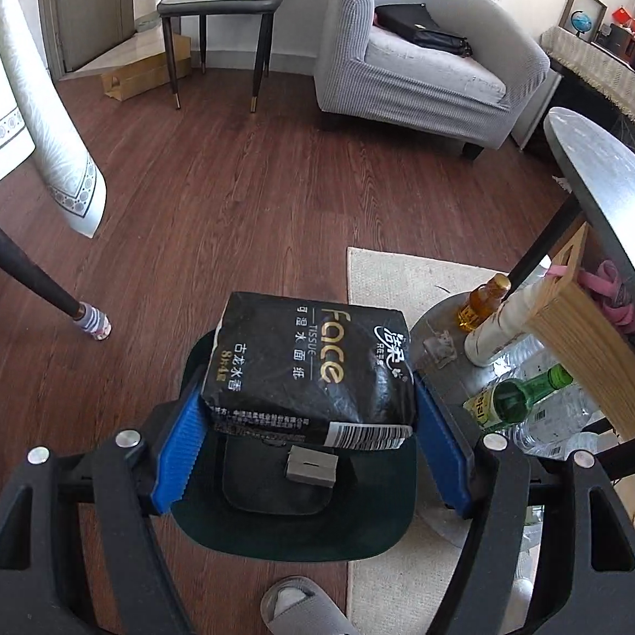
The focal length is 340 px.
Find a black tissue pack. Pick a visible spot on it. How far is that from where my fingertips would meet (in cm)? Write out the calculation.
Where the fingertips would meet: pixel (309, 373), depth ~ 13.1 cm
Black tissue pack: pixel (308, 367), depth ~ 10.8 cm
Forward = object depth - fingertip depth = 10.8 - 13.1 = -2.3 cm
Right of the fingertips ~ 0.0 cm
Down from the fingertips ~ -0.8 cm
Distance = sqrt(forward**2 + right**2 + down**2) = sqrt((-2.3)**2 + 0.0**2 + (-0.8)**2) = 2.4 cm
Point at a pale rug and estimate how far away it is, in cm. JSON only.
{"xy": [401, 279], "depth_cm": 74.8}
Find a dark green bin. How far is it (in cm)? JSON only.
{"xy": [297, 515], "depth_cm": 44.6}
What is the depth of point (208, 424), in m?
0.10
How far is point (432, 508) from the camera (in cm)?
36.8
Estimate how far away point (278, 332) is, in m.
0.12
